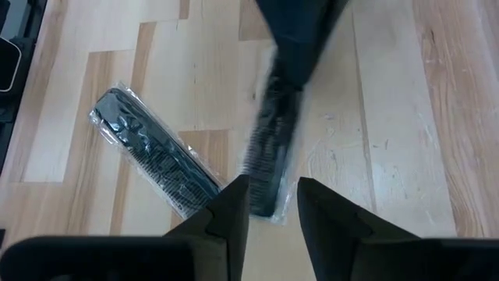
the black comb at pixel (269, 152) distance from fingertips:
65 mm
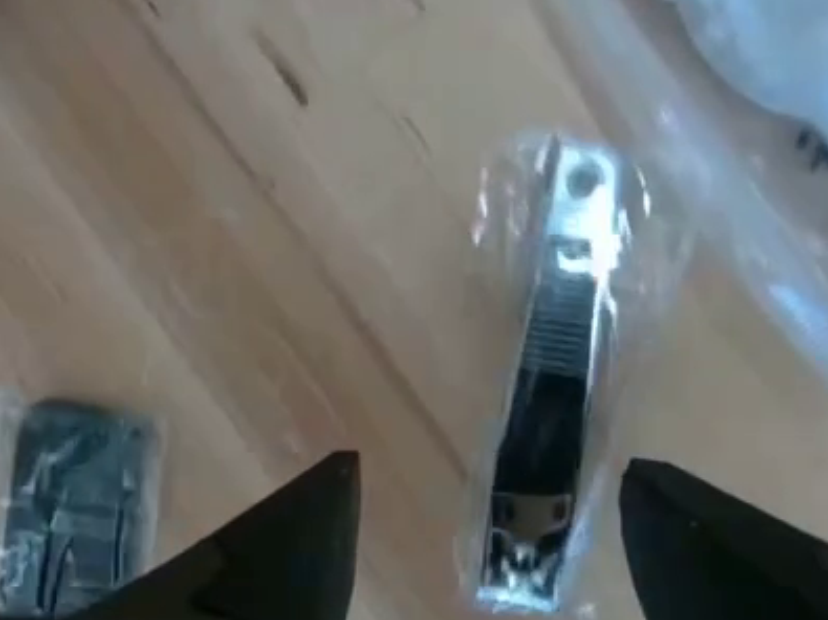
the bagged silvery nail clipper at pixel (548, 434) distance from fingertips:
14 mm
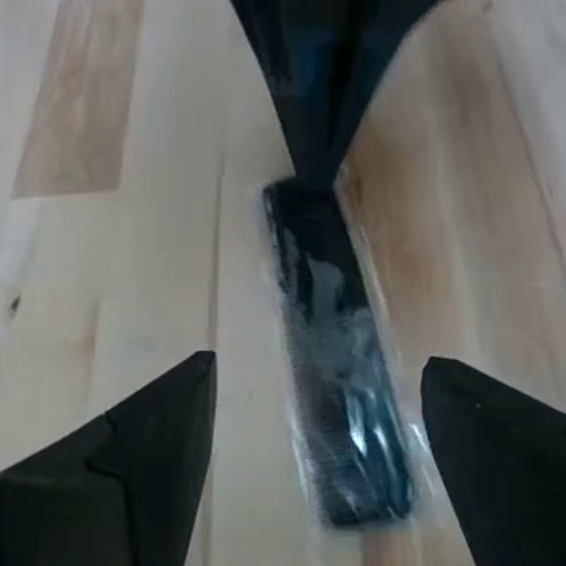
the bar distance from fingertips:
58 mm
